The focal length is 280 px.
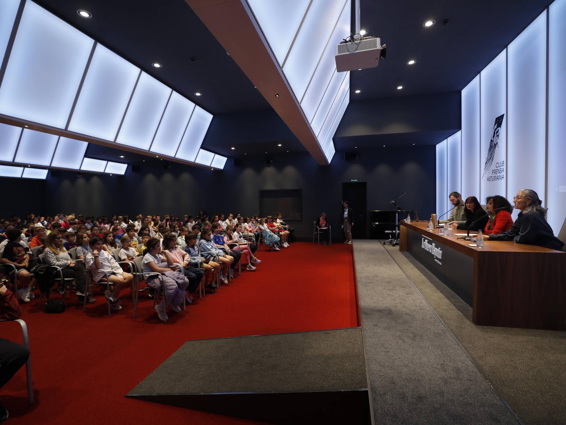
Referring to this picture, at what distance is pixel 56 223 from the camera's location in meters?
6.73

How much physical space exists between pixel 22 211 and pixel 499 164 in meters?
19.6

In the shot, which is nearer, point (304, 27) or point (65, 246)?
point (304, 27)

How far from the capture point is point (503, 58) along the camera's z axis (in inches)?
240

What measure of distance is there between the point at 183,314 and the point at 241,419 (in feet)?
7.24

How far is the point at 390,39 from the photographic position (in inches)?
217

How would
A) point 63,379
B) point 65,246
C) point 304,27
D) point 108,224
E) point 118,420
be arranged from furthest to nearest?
point 108,224
point 65,246
point 304,27
point 63,379
point 118,420

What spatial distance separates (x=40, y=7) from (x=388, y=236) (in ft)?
36.2

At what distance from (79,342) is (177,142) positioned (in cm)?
722

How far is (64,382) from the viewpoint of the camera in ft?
7.98

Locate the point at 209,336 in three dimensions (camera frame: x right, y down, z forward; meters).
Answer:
(-0.89, 1.49, 3.35)

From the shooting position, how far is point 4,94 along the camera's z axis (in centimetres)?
461

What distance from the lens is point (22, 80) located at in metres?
4.71

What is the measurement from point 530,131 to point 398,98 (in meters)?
4.13

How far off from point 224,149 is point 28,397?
30.3ft

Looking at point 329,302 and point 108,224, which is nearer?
point 329,302

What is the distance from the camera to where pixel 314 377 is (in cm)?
221

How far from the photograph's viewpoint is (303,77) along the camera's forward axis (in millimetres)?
4728

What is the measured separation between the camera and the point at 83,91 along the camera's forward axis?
5663mm

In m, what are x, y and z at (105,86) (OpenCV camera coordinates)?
(-3.89, -2.75, 6.01)

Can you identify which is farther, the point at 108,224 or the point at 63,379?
the point at 108,224

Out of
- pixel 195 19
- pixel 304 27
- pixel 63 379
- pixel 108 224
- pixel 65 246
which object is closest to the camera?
pixel 63 379

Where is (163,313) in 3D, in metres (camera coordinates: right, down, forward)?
(-1.63, 1.37, 3.77)
